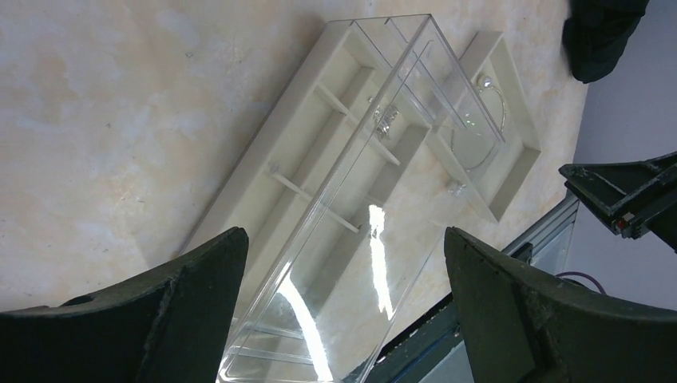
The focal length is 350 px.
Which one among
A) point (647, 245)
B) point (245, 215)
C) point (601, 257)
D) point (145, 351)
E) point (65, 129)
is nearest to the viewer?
point (145, 351)

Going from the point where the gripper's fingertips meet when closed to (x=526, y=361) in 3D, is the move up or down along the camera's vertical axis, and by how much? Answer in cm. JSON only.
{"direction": "down", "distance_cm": 2.1}

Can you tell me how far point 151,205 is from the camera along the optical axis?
0.229 m

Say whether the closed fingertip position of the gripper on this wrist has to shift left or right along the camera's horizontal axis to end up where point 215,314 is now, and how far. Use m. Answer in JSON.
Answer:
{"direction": "left", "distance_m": 0.042}

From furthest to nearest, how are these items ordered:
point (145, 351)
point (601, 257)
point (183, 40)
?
point (601, 257) > point (183, 40) > point (145, 351)

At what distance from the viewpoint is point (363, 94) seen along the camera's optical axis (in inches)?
12.02

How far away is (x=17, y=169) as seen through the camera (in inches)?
7.17

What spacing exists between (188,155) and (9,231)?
102mm

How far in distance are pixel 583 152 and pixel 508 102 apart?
0.363 metres

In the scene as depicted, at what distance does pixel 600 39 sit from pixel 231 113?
1.716 feet

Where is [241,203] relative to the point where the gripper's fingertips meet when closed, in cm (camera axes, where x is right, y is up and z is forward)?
(-7.8, 1.1, 11.4)

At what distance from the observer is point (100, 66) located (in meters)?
0.189

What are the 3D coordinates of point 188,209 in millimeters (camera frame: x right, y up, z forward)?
(-111, -13, 245)

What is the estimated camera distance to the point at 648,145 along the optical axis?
0.627 m

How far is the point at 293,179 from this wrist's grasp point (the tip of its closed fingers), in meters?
0.152

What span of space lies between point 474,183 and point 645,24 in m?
0.422

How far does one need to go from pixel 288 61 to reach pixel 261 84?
0.027 m

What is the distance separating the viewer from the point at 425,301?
49.6cm

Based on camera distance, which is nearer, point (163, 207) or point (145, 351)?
point (145, 351)

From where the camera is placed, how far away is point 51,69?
178 mm

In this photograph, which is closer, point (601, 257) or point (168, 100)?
point (168, 100)

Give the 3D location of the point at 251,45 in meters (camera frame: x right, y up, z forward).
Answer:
(-0.064, 0.100, 0.235)

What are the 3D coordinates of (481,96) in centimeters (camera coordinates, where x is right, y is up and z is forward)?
(16.8, 11.6, 41.8)

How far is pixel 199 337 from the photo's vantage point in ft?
0.332

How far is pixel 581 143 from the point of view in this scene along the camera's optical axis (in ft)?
2.229

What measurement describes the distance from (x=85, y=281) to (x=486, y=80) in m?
0.435
